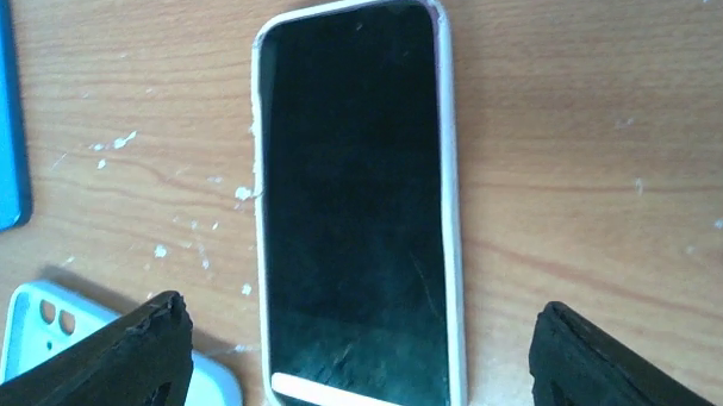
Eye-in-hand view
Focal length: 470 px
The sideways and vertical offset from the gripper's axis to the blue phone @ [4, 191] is 20.3 cm to the left and 6.5 cm down.
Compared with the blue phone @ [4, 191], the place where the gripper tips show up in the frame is lower.
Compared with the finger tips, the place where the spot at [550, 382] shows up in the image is lower.
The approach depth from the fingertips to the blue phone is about 14.9 cm.
